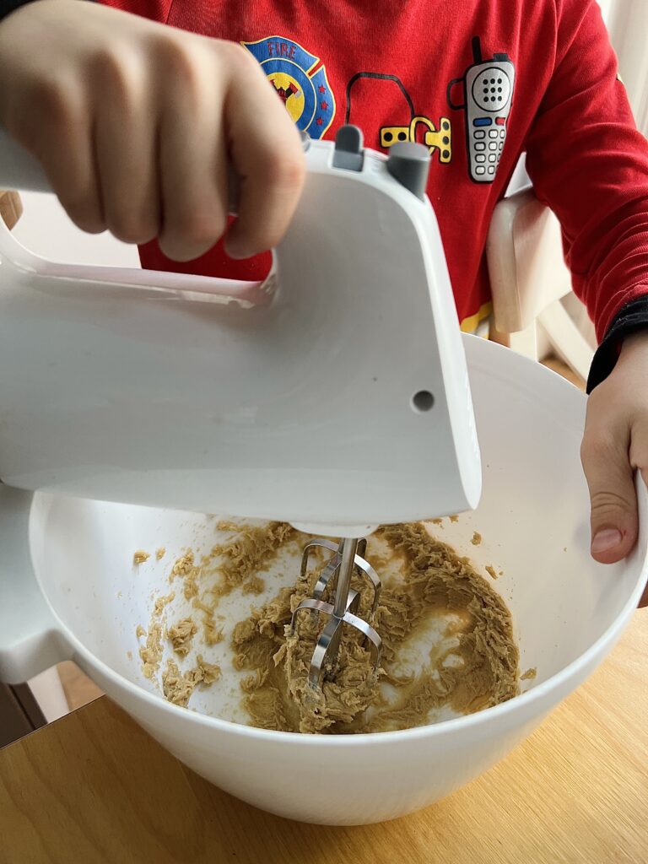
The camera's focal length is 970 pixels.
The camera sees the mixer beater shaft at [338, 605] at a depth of 41 cm.
